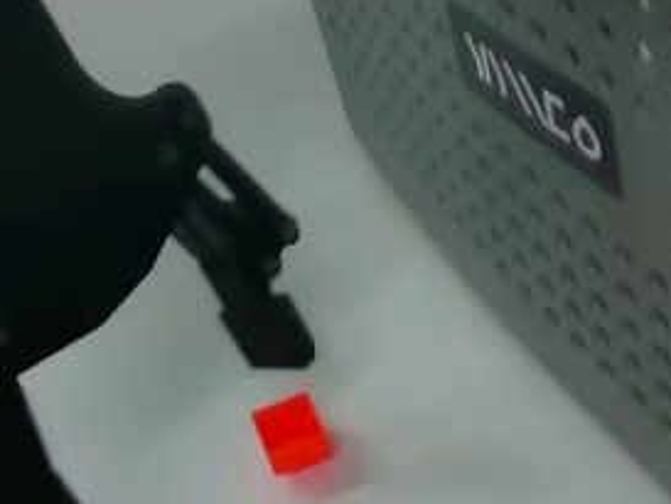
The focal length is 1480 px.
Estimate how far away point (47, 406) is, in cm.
42.3
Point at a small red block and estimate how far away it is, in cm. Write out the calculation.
Location: (293, 438)
Opposite edges: (280, 402), (307, 468)
Apparent size = sqrt((307 - 280)**2 + (468 - 402)**2) = 71 px
True size ~ 1.8 cm
Distance from the camera = focal length * true size / apparent size = 1480 * 1.8 / 71 = 37.5 cm
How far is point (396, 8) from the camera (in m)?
0.335
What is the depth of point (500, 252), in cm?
35.2
